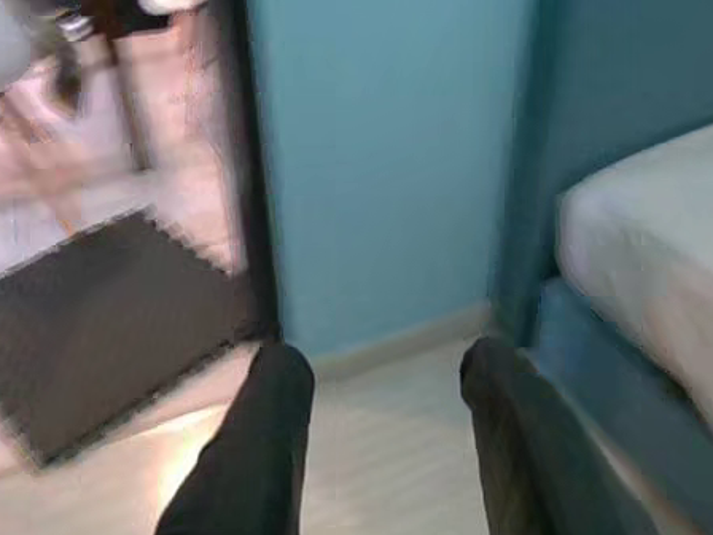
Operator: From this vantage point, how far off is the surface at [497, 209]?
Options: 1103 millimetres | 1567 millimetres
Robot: 1103 millimetres
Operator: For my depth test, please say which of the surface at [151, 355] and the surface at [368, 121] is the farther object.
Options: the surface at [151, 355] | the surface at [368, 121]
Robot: the surface at [151, 355]
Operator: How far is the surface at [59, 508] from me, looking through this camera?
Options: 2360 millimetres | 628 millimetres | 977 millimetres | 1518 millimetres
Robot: 977 millimetres
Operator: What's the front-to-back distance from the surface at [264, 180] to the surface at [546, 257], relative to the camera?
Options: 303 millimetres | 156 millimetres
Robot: 156 millimetres
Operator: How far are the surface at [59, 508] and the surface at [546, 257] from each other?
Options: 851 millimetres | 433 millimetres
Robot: 851 millimetres
